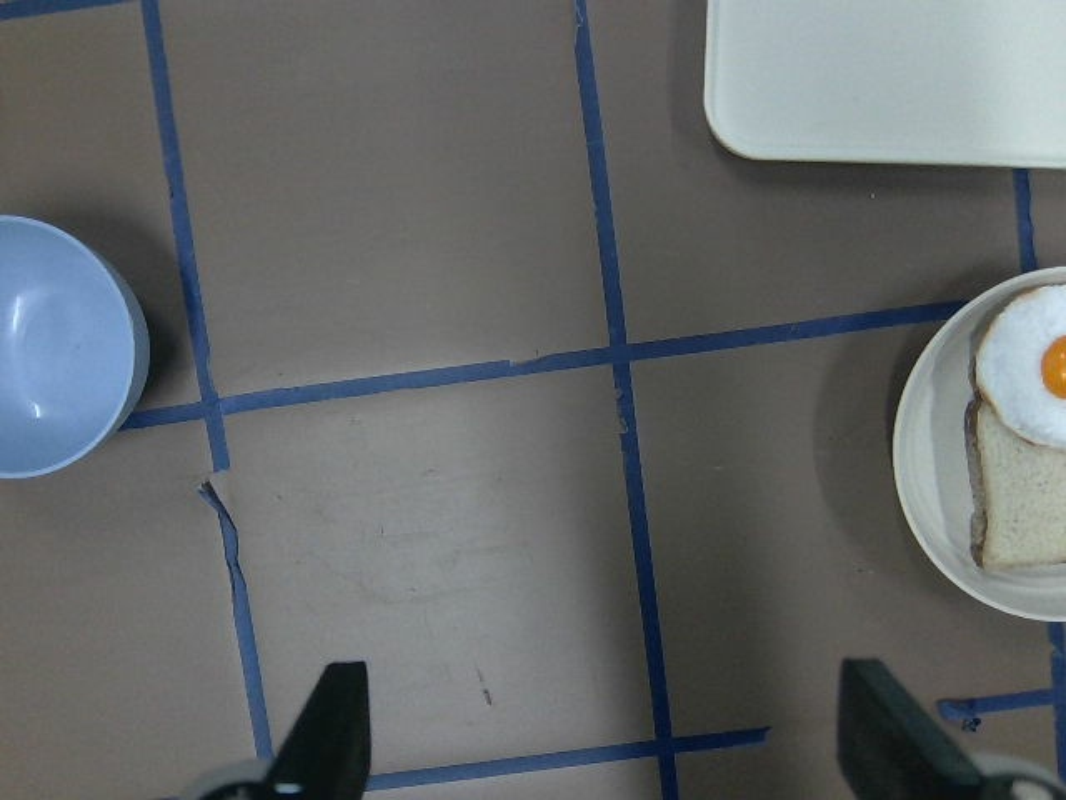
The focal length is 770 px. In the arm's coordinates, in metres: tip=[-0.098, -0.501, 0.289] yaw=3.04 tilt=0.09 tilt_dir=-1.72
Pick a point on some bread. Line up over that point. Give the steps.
Bread: at (1016, 474)
Going straight down, the gripper lands at: (561, 487)
Error right in the picture ~ 0.255 m
Error up in the picture ~ 0.004 m
Picture right, in the arm's axes = (cos(yaw), sin(yaw)) = (cos(3.04), sin(3.04)) = (-0.995, 0.101)
Picture up, in the arm's axes = (-sin(yaw), cos(yaw)) = (-0.101, -0.995)
Move = error right * picture right + error up * picture up = 0.255 * (-0.995, 0.101) + 0.004 * (-0.101, -0.995) = (-0.254, 0.022) m
New position = tip + move = (-0.098, -0.501) + (-0.254, 0.022) = (-0.352, -0.479) m
Distance to move = sqrt((-0.254)**2 + 0.022**2) = 0.255 m
Lined up before moving (within 0.02 m)? 0.255 >= 0.02, so no
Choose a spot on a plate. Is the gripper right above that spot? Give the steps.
Plate: at (930, 465)
Going straight down, the gripper lands at: (561, 487)
Error right in the picture ~ 0.212 m
Error up in the picture ~ 0.009 m
Picture right, in the arm's axes = (cos(yaw), sin(yaw)) = (cos(3.04), sin(3.04)) = (-0.995, 0.101)
Picture up, in the arm's axes = (-sin(yaw), cos(yaw)) = (-0.101, -0.995)
Move = error right * picture right + error up * picture up = 0.212 * (-0.995, 0.101) + 0.009 * (-0.101, -0.995) = (-0.212, 0.012) m
New position = tip + move = (-0.098, -0.501) + (-0.212, 0.012) = (-0.310, -0.489) m
Distance to move = sqrt((-0.212)**2 + 0.012**2) = 0.212 m
Lined up (within 0.02 m)? 0.212 >= 0.02, so no
